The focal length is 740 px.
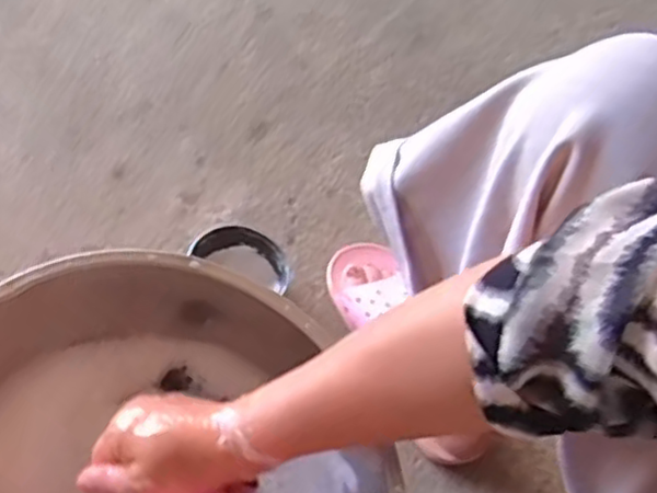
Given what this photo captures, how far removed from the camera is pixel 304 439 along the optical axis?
0.407m

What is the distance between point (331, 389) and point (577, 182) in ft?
0.506

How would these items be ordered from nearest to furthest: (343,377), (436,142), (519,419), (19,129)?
(519,419), (343,377), (436,142), (19,129)

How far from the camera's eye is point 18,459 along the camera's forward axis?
513mm

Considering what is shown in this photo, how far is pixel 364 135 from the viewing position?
90.6 centimetres

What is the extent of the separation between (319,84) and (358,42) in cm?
8.7

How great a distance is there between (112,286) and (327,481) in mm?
249

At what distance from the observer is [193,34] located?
0.919 metres

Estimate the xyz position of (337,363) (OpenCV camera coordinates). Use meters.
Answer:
(0.004, 0.061, 0.391)

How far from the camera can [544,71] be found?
430 mm

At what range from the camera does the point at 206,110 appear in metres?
0.892

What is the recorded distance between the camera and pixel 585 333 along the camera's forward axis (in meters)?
0.308

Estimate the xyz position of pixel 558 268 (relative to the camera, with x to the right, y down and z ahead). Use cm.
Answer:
(8.7, 1.0, 31.6)

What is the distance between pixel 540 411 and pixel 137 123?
2.173ft

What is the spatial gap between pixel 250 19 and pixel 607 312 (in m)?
0.773

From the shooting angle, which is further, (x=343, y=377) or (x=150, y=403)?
(x=150, y=403)

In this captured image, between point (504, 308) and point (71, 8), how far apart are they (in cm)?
79.5

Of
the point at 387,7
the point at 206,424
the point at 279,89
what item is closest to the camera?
the point at 206,424

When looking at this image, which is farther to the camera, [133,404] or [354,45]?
[354,45]

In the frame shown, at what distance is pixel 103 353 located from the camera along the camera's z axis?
566 mm

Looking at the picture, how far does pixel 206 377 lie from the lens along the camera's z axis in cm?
57.9

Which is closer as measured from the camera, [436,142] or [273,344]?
[436,142]

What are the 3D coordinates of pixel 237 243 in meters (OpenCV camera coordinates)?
(-0.097, -0.003, 0.772)
